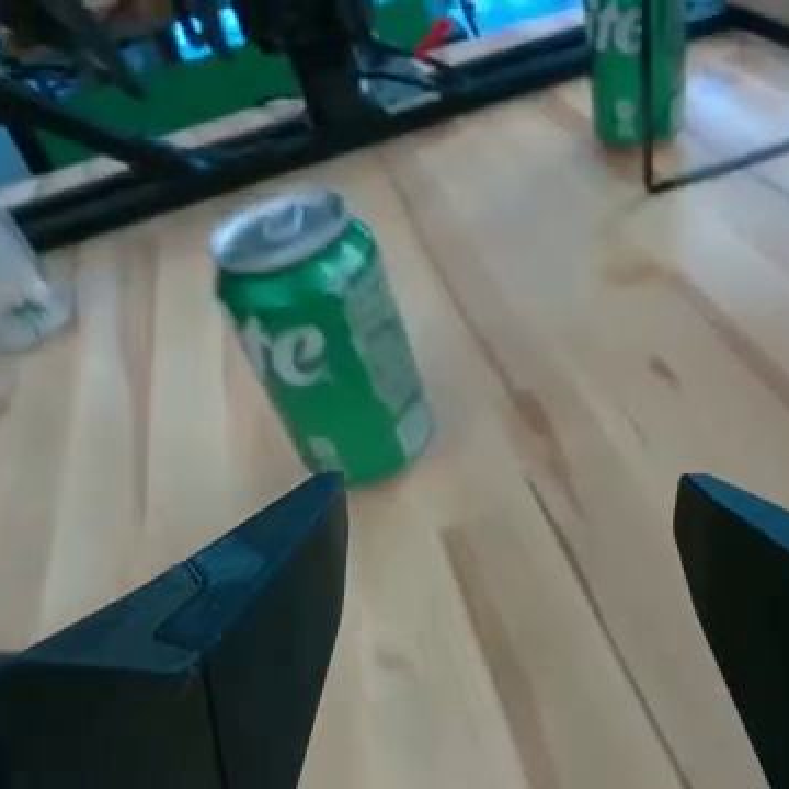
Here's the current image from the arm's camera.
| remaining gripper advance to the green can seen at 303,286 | 154mm |
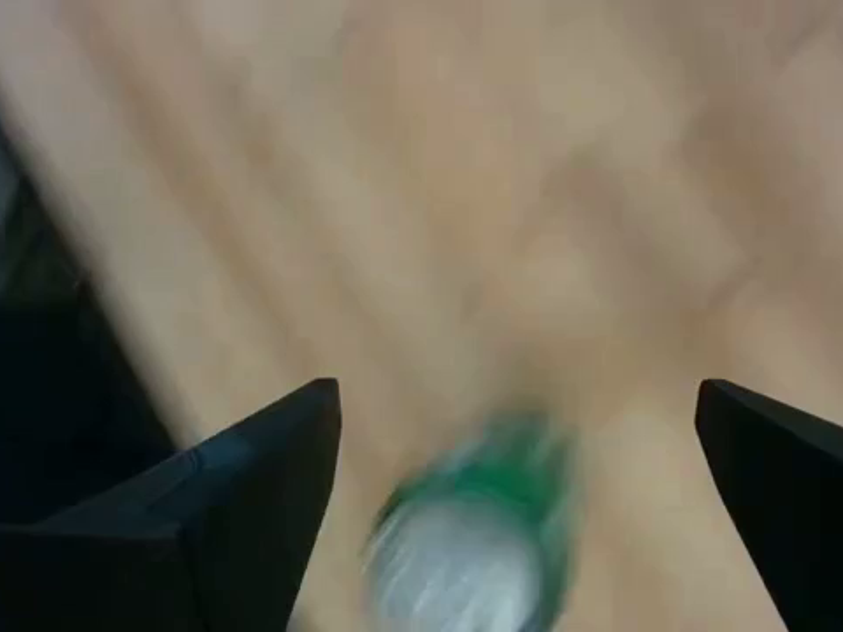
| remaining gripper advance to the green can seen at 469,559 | 34mm |
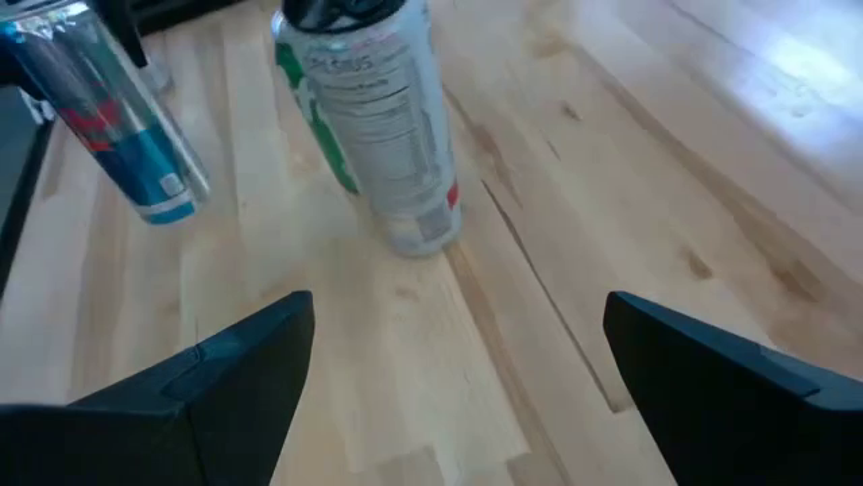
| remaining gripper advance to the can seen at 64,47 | 145mm |
